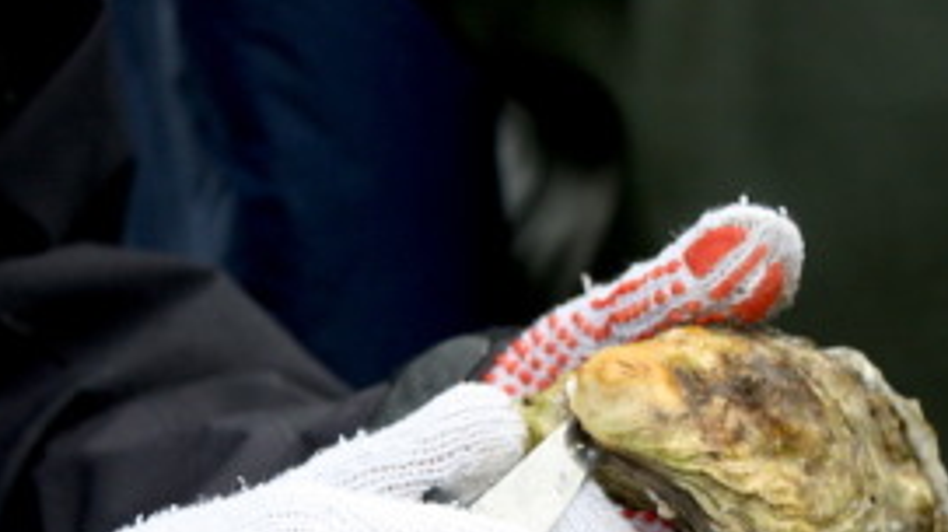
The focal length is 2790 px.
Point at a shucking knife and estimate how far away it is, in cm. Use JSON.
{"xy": [540, 481], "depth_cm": 64.2}
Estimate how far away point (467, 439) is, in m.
0.625
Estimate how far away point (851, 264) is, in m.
0.838
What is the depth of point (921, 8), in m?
0.820
